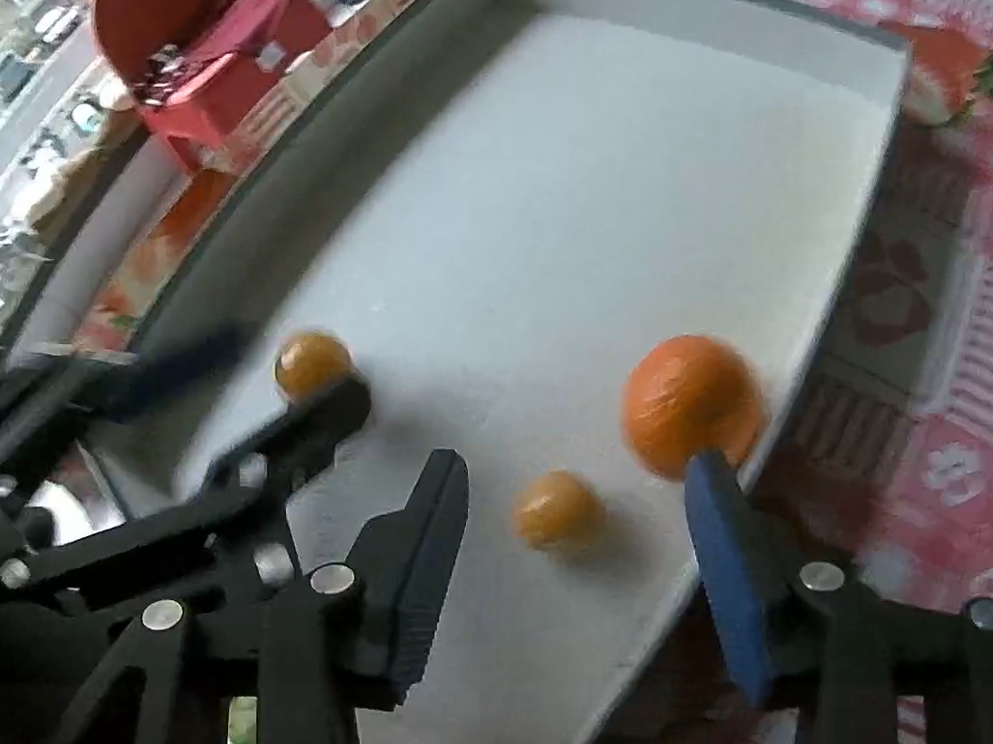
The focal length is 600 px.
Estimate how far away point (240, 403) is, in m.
0.198
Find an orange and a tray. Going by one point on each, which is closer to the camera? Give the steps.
Orange: pixel (692, 395), depth ≈ 13.8 cm
Tray: pixel (574, 159), depth ≈ 22.0 cm
Depths: 13.8 < 22.0
Closer: orange
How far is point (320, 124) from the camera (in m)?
0.227
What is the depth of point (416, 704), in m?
0.141
